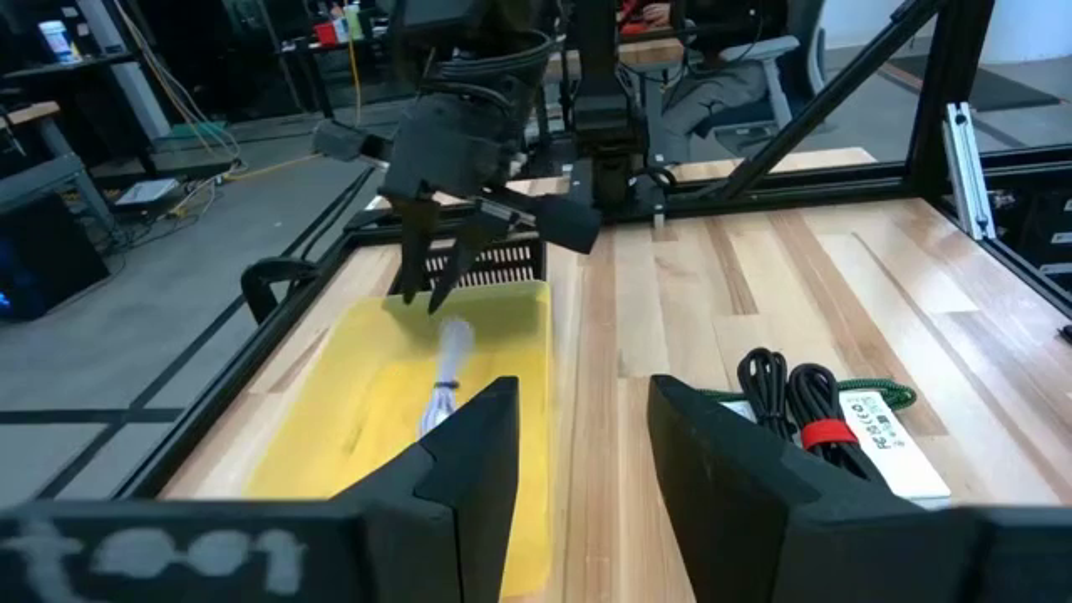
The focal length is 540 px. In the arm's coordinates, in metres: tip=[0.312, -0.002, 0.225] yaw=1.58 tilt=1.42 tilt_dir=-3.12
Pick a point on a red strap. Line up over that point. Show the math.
Red strap: pixel (824, 432)
Where the gripper would land: below the picture
Error right in the picture ~ 0.131 m
Error up in the picture ~ 0.146 m
Picture right, in the arm's axes = (cos(yaw), sin(yaw)) = (cos(1.58), sin(1.58)) = (-0.009, 1.000)
Picture up, in the arm's axes = (-sin(yaw), cos(yaw)) = (-1.000, -0.009)
Move = error right * picture right + error up * picture up = 0.131 * (-0.009, 1.000) + 0.146 * (-1.000, -0.009) = (-0.147, 0.130) m
Goal = tip + move = (0.312, -0.002) + (-0.147, 0.130) = (0.165, 0.128) m
Length of the move = sqrt((-0.147)**2 + 0.130**2) = 0.196 m
Lined up already (within 0.02 m)? 0.196 >= 0.02, so no
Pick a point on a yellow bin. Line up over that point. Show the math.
Yellow bin: pixel (347, 427)
Where the gripper would land: below the picture
Error right in the picture ~ -0.202 m
Error up in the picture ~ 0.262 m
Picture right, in the arm's axes = (cos(yaw), sin(yaw)) = (cos(1.58), sin(1.58)) = (-0.009, 1.000)
Picture up, in the arm's axes = (-sin(yaw), cos(yaw)) = (-1.000, -0.009)
Move = error right * picture right + error up * picture up = -0.202 * (-0.009, 1.000) + 0.262 * (-1.000, -0.009) = (-0.260, -0.204) m
Goal = tip + move = (0.312, -0.002) + (-0.260, -0.204) = (0.052, -0.206) m
Length of the move = sqrt((-0.260)**2 + (-0.204)**2) = 0.330 m
Lined up already (within 0.02 m)? 0.330 >= 0.02, so no
